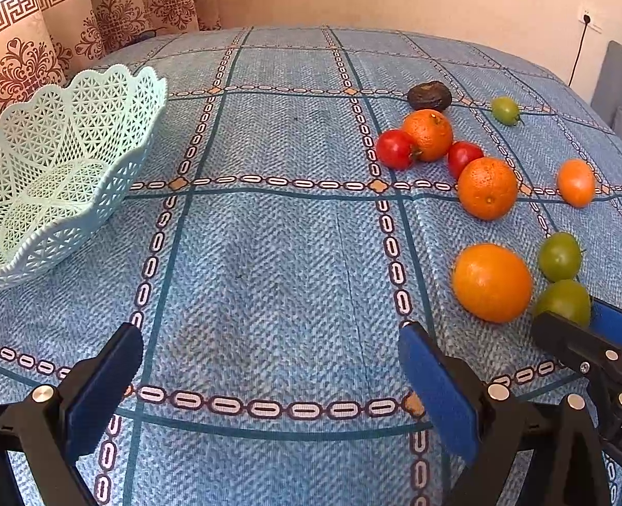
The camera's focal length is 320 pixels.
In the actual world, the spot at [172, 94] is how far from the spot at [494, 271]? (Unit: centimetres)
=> 29.5 cm.
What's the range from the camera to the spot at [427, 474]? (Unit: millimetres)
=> 100 mm.
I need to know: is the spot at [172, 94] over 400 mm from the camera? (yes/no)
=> No.
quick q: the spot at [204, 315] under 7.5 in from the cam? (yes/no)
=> Yes.
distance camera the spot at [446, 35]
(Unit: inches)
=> 34.7 in.
